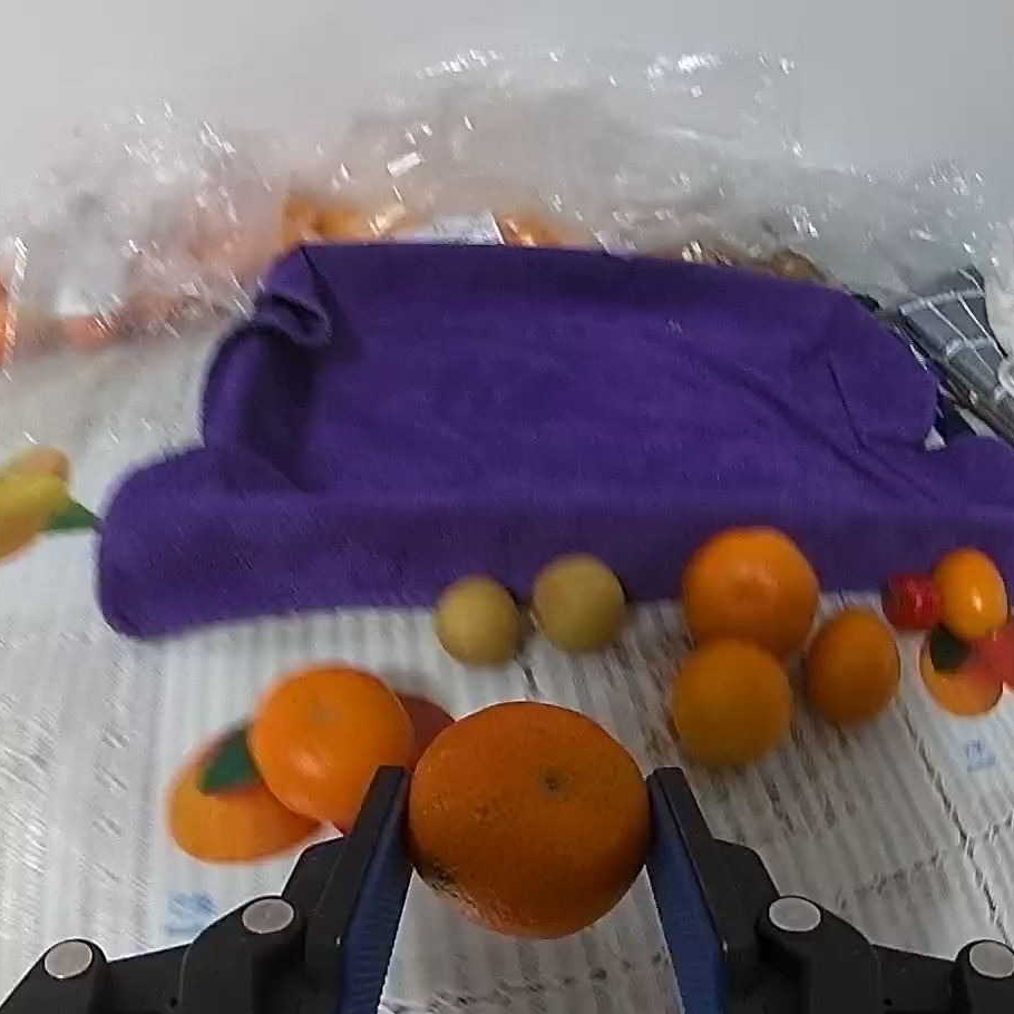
Relative to the green fruit @ (579,600), tell me if the purple cloth @ (418,419) is right or left in the image. left
Does the width of the green fruit @ (579,600) exceed 2 in? (Y/N) N
To be placed on the purple cloth @ (418,419), does the green fruit @ (579,600) have to go down or up in the frame? up
